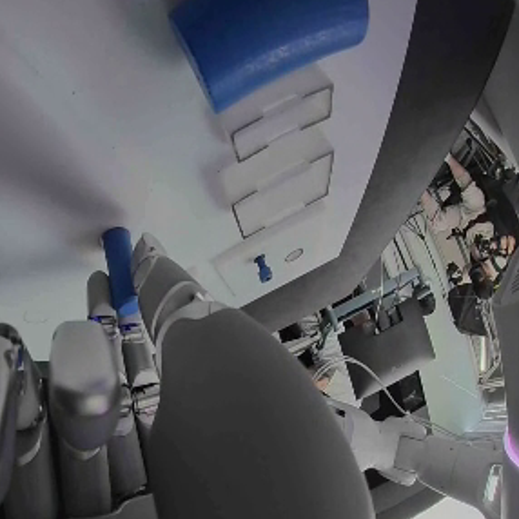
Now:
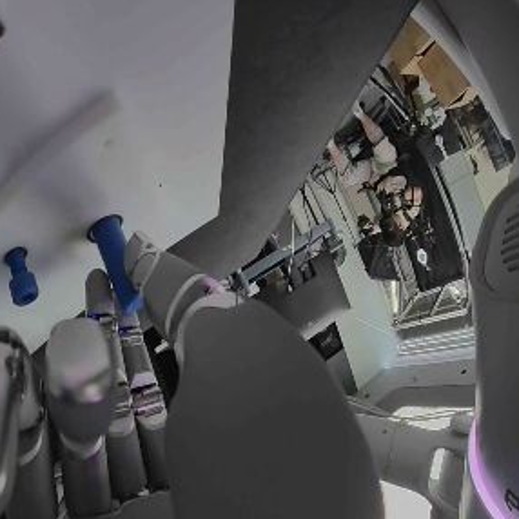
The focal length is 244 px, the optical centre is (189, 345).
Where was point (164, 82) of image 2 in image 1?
[337, 198]
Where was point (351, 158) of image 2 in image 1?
[440, 203]
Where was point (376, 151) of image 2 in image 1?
[464, 196]
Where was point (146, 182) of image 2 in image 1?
[314, 236]
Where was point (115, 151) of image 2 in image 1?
[312, 222]
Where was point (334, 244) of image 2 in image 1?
[421, 290]
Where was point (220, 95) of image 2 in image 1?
[355, 200]
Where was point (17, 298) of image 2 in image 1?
[261, 278]
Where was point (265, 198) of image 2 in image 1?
[366, 247]
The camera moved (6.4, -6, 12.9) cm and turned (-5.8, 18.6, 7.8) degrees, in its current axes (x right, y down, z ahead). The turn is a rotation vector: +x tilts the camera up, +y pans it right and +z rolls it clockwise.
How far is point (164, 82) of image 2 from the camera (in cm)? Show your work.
Same point in image 1: (337, 198)
Lens distortion: too large to triangulate
Estimated depth ≈ 7.2 cm
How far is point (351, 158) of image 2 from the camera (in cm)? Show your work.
Same point in image 1: (440, 203)
Lens distortion: too large to triangulate
Estimated depth ≈ 171.4 cm
